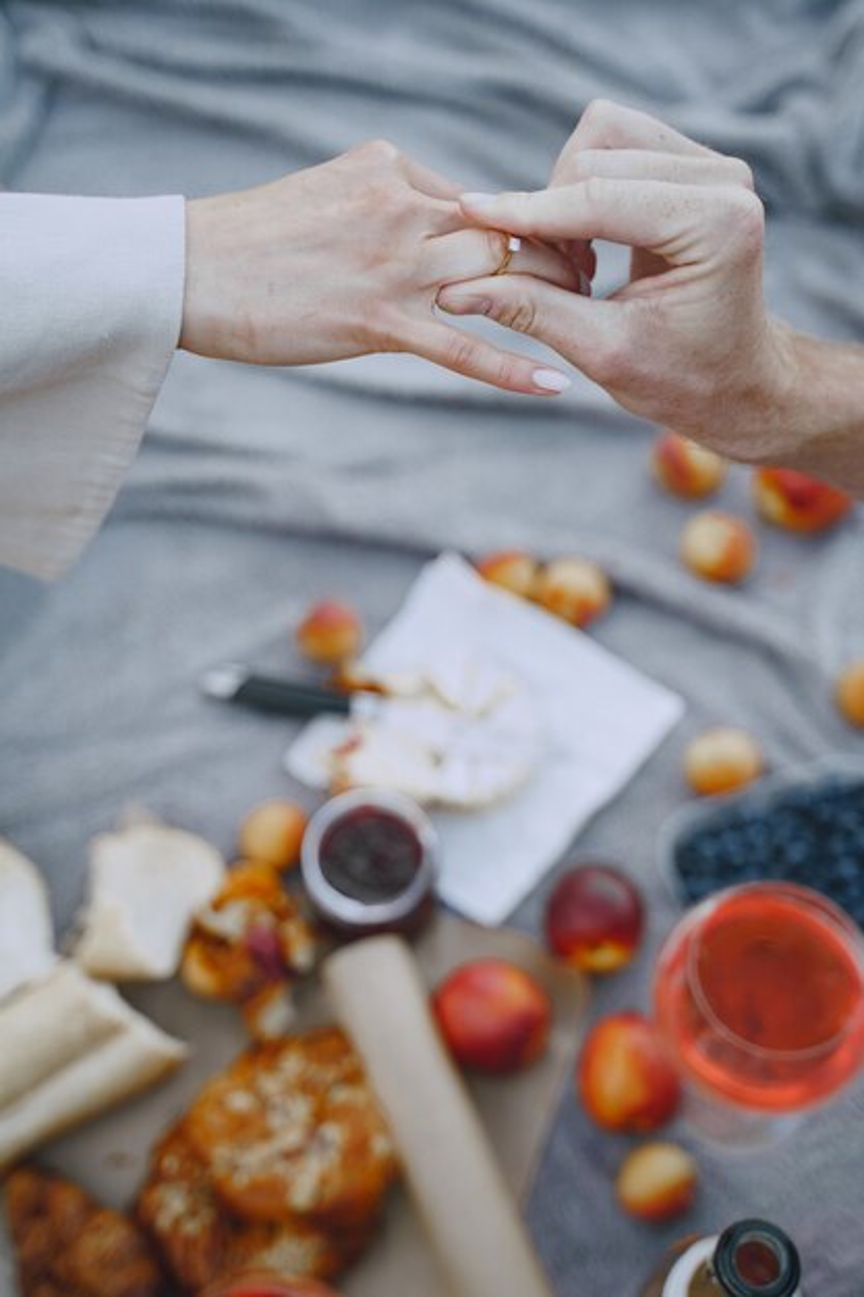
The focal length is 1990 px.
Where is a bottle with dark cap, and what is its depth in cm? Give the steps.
Position in the image: (732, 1264)
Edge pixels: (643, 1289), (796, 1256)
Size in the image = √((796 - 643)² + (1289 - 1256)²) = 157 px
True size ≈ 6.8 cm
Distance from the camera = focal length × true size / size in the image = 1990 × 6.8 / 157 = 86.2 cm
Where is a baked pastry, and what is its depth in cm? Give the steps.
Position in the image: (222, 1231)
Edge pixels: (141, 1192), (338, 1273)
Size in the image = √((338 - 141)² + (1273 - 1192)²) = 213 px
True size ≈ 10.9 cm
Distance from the camera = focal length × true size / size in the image = 1990 × 10.9 / 213 = 101.8 cm
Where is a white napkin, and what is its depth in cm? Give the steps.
Position in the image: (568, 715)
Edge pixels: (452, 554), (552, 860)
Size in the image = √((552 - 452)² + (860 - 554)²) = 322 px
True size ≈ 19.1 cm
Distance from the camera = focal length × true size / size in the image = 1990 × 19.1 / 322 = 118.0 cm
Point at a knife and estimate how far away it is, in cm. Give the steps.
Position in the image: (272, 693)
Edge pixels: (202, 680), (349, 707)
Size in the image = √((349 - 202)² + (707 - 680)²) = 149 px
True size ≈ 8.8 cm
Distance from the camera = focal length × true size / size in the image = 1990 × 8.8 / 149 = 117.5 cm
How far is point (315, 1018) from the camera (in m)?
1.10
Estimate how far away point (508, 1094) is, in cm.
107.1
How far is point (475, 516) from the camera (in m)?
1.25
